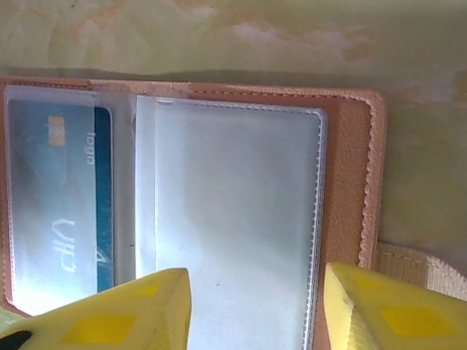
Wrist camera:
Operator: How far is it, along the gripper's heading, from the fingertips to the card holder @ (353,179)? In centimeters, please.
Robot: 2.5 centimeters
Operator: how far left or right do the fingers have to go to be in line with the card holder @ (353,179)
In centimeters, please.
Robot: 2.7 centimeters right
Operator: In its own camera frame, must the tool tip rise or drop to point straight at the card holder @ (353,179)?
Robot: up
